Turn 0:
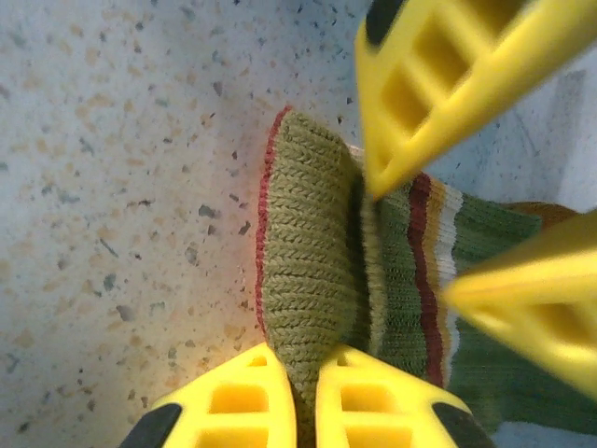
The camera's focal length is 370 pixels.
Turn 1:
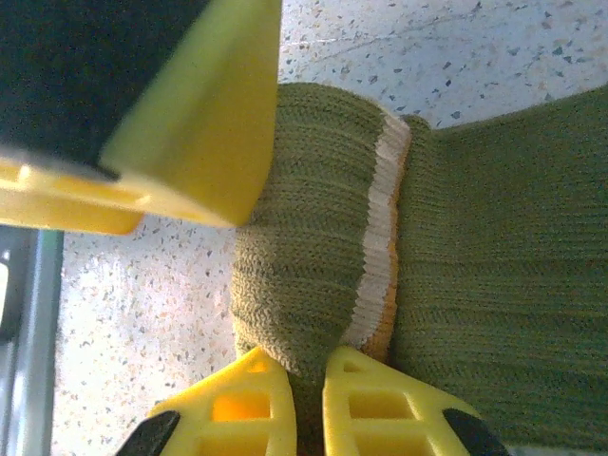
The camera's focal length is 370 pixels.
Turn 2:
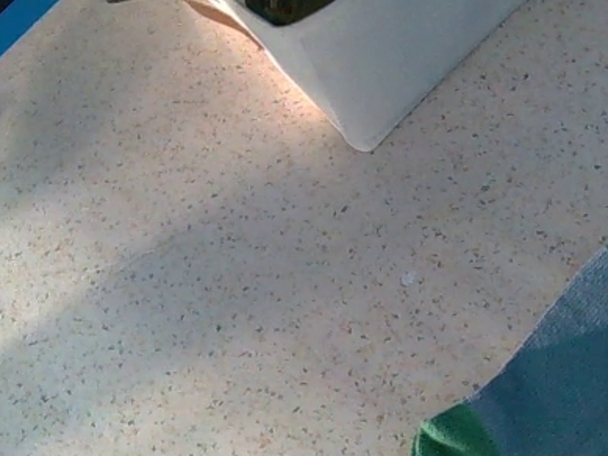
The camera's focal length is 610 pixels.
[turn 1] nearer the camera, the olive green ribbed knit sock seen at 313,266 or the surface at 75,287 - The olive green ribbed knit sock seen at 313,266.
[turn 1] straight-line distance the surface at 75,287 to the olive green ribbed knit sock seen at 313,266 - 16.3 centimeters.
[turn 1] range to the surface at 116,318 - 16.8 centimeters.
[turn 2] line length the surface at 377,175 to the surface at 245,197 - 8.9 centimeters.
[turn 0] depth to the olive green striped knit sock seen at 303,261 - 8.5 centimeters.
